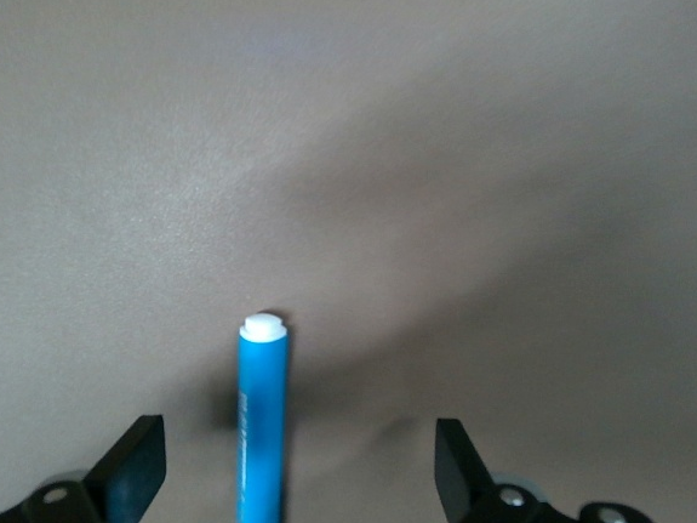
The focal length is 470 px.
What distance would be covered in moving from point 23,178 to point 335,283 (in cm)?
11.2

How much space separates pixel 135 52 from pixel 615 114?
0.15m

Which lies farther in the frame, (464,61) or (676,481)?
(676,481)

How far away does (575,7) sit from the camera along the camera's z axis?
0.469 ft

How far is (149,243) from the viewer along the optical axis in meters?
0.16

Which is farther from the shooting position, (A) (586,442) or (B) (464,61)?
(A) (586,442)

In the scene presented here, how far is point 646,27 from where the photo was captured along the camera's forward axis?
14.3 centimetres

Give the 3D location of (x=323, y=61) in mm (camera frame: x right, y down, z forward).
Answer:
(-8, -63, 147)

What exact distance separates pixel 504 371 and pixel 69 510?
131 mm

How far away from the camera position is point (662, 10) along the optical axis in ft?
0.47

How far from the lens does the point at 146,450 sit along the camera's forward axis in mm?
133

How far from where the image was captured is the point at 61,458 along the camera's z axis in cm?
17.2

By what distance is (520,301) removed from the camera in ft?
0.52

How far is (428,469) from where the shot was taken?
0.17 meters

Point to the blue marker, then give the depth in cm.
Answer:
(263,439), 15.8 cm

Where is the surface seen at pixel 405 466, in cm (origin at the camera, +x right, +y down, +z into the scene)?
(2.0, 7.4, 16.9)

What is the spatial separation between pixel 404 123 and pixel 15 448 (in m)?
0.18
